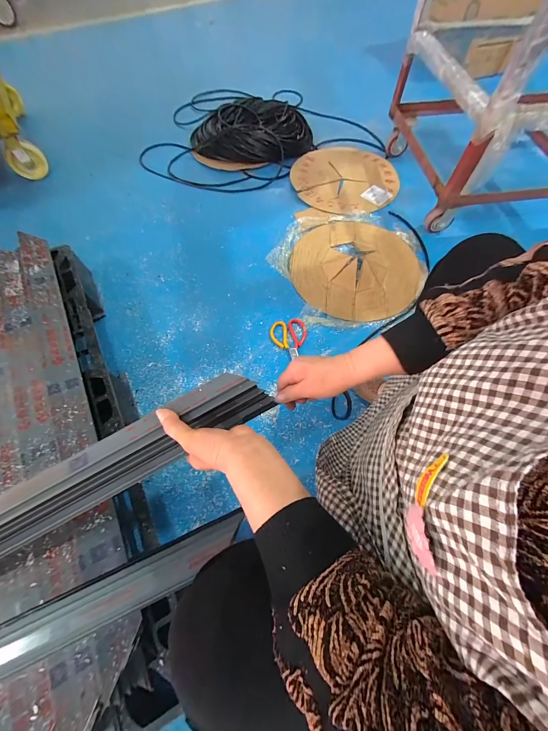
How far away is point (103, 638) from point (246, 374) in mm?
592

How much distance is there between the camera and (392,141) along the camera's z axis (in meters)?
1.215

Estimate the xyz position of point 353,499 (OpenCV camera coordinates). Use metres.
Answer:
(0.099, 0.165, 0.340)

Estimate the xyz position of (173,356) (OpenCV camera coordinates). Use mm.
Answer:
(-313, -29, 857)

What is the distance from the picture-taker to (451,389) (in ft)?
0.717

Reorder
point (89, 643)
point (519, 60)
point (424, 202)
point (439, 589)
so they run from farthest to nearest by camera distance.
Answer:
point (424, 202) > point (519, 60) > point (89, 643) > point (439, 589)

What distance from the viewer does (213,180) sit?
1.245 meters

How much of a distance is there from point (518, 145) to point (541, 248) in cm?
127.2

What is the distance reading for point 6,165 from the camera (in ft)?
3.816

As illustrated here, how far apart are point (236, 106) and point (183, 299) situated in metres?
1.111

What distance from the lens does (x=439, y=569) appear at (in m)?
0.163

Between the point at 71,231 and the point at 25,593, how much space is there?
3.910 feet

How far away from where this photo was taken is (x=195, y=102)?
151.2 cm

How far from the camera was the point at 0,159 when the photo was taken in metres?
1.151

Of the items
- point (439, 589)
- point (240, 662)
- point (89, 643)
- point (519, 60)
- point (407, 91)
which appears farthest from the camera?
point (407, 91)

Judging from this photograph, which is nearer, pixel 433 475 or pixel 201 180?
pixel 433 475

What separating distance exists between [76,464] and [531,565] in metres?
0.420

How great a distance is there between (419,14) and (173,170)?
106.0 centimetres

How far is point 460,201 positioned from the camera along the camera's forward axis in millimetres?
911

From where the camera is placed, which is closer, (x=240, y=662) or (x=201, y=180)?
(x=240, y=662)

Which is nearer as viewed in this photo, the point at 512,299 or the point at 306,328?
the point at 512,299

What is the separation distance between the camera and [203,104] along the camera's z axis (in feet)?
4.994

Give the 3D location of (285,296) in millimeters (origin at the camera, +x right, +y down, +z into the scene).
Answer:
(40, -238, 954)
